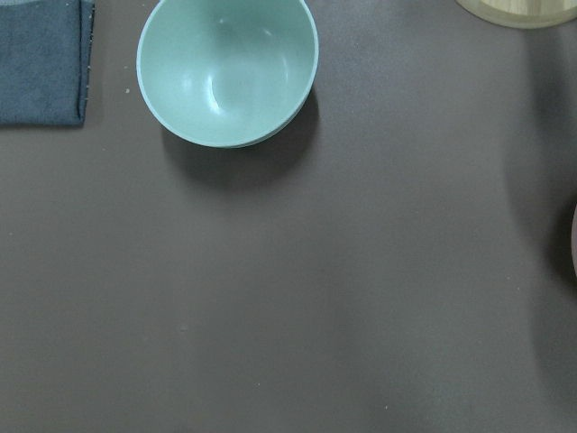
Operator: Check: the point at (545, 385) nearer than 13 cm to camera? Answer yes or no.
Robot: no
Operator: Checking: how far is the point at (267, 90) from my camera right now in cm? Roughly is fine. Just the number.
Robot: 34
Operator: Distance, the point at (267, 90) to the point at (358, 394) in cm? Roughly is fine. Just the number.
Robot: 25
Operator: Distance of the point at (358, 394) from camera < 20 cm? Answer yes or no.
Robot: no
Operator: Compute the norm of the vector from the point at (243, 15) to the point at (408, 143). Use cm. Roughly is fine. Just the number.
Robot: 17
Operator: distance from camera to the point at (435, 146) in cm? Roughly is fine. Just the number.
Robot: 33
